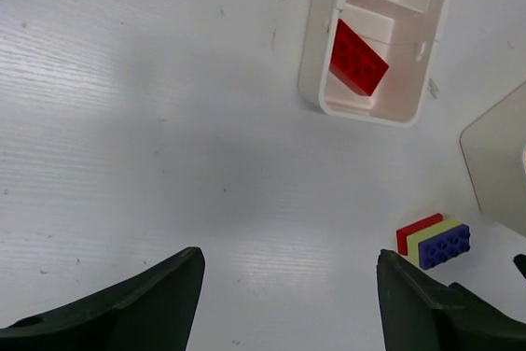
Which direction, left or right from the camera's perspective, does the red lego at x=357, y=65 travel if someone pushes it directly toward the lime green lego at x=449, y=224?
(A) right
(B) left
A
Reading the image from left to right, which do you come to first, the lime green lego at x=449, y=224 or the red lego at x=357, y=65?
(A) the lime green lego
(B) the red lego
B
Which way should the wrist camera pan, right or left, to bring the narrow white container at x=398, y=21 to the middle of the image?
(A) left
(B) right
B
